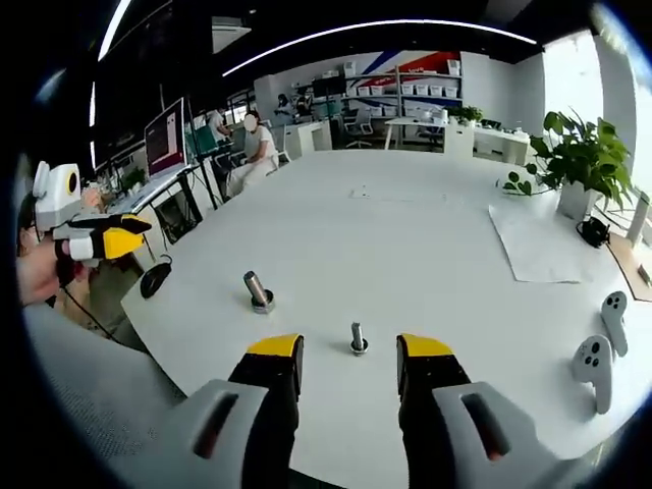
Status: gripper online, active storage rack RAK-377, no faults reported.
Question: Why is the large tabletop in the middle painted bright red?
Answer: The large tabletop isn't red; it's white.

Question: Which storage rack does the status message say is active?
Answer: The active storage rack is RAK-377.

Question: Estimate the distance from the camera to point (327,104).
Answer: about 141.3 inches

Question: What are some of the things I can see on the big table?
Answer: Two bolts, a potted plant, paper, white controllers

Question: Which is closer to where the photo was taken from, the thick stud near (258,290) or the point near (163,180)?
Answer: the thick stud

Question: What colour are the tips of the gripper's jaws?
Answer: Yellow

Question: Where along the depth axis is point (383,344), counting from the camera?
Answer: about 9.3 inches

